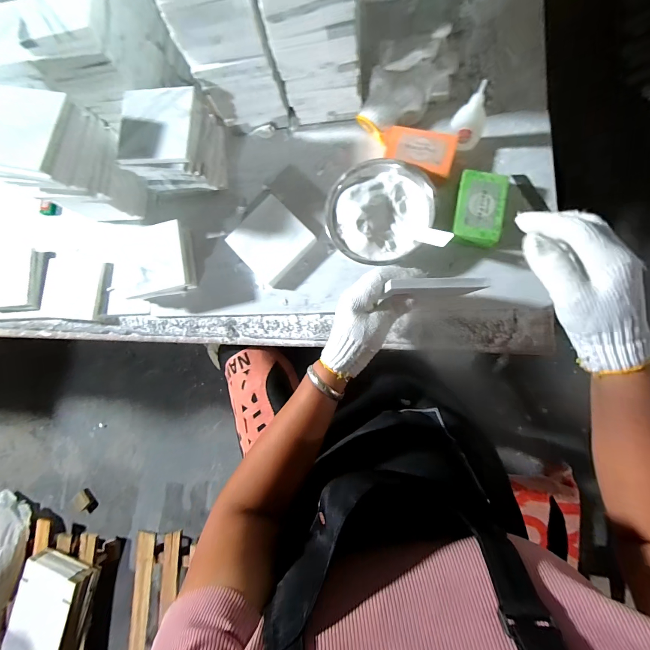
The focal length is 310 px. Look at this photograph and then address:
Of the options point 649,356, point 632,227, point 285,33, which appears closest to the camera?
point 649,356

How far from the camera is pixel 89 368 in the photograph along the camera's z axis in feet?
4.593

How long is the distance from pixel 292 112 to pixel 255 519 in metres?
0.560

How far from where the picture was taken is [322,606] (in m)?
0.204

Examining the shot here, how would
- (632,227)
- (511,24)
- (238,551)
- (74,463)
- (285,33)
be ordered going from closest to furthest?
(238,551)
(285,33)
(511,24)
(632,227)
(74,463)

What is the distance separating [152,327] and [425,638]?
1.686 feet

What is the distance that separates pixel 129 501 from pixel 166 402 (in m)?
0.417

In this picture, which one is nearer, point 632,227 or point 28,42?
point 28,42

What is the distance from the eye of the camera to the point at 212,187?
1.564 ft

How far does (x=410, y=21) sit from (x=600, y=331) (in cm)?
54.1

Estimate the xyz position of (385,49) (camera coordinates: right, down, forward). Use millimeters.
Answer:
(95, -430, 480)

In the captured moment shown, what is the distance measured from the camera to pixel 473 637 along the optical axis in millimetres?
194

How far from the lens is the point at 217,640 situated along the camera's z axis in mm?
215

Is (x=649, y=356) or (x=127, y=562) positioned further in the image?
(x=127, y=562)

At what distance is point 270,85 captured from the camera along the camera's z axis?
42.5 cm

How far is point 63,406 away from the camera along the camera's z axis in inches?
52.62

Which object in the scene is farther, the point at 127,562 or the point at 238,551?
the point at 127,562

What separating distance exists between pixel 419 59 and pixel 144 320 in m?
0.577

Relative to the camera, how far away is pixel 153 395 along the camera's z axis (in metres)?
1.379

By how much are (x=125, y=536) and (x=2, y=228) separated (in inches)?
47.41

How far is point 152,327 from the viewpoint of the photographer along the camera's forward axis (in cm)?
51.4

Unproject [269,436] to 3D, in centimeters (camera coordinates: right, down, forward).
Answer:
(-6.6, 13.2, 36.2)

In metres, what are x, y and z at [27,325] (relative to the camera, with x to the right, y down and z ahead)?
(-0.533, 0.001, 0.549)
